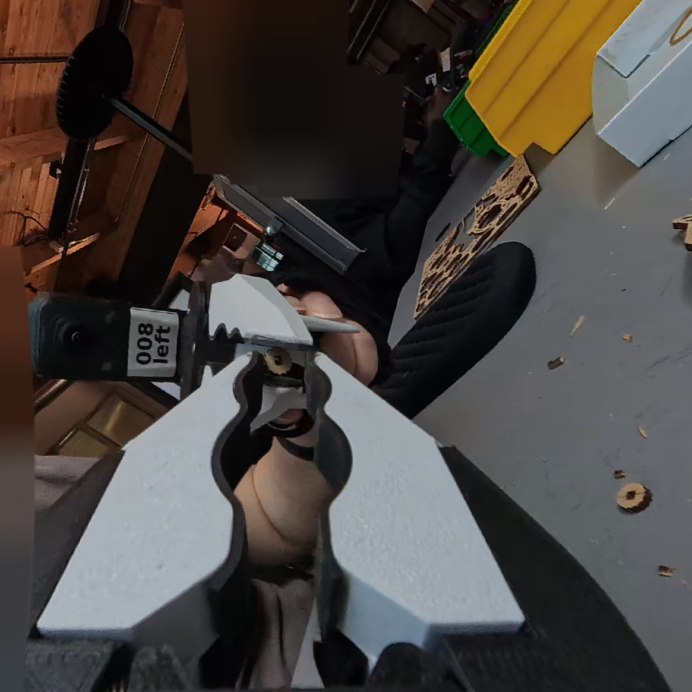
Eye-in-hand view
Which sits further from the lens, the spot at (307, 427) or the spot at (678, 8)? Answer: the spot at (678, 8)
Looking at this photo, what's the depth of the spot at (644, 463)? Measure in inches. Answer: 6.7 inches
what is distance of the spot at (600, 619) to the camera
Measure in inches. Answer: 2.6 inches
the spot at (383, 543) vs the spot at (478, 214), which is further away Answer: the spot at (478, 214)
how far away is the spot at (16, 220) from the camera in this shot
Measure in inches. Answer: 170.9 inches
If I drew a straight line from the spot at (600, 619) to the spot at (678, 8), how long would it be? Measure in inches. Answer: 19.4 inches
